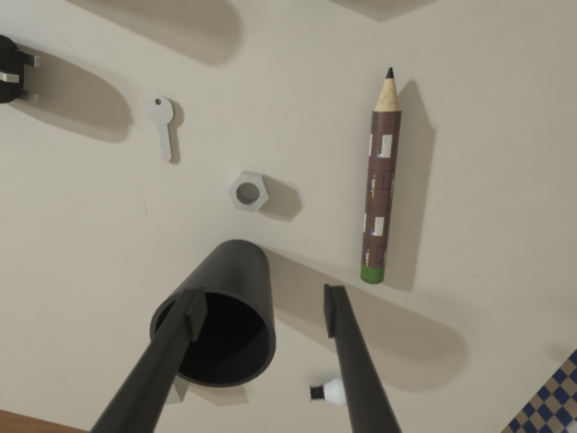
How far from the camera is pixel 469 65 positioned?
0.616 feet

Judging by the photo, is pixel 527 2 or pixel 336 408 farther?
pixel 336 408

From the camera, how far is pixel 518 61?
186 millimetres

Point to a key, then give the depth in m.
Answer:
(162,122), 0.201 m

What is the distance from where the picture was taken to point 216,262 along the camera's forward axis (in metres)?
0.19

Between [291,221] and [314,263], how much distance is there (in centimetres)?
4.1

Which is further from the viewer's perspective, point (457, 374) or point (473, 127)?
point (457, 374)

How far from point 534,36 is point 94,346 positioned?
416mm

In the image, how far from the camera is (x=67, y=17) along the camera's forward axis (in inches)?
7.23

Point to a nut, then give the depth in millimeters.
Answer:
[244, 201], 215 millimeters

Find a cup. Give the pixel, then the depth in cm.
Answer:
(228, 320), 22.1 cm

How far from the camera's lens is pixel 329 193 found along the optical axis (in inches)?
8.64

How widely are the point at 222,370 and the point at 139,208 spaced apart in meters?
0.13

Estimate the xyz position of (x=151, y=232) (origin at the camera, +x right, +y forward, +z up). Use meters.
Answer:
(-0.108, 0.234, -0.013)

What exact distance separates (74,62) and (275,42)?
0.13m

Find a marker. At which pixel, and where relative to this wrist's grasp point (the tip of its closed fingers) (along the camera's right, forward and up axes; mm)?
(381, 182), offset (70, 88, 53)

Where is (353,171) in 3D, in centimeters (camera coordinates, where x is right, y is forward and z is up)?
(4.6, 21.3, 3.2)

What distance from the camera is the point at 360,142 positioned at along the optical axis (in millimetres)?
206

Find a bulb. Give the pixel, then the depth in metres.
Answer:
[329,392], 0.267 metres

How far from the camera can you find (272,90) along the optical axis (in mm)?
196

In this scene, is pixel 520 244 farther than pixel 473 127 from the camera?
Yes

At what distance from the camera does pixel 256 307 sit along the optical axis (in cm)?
15.8
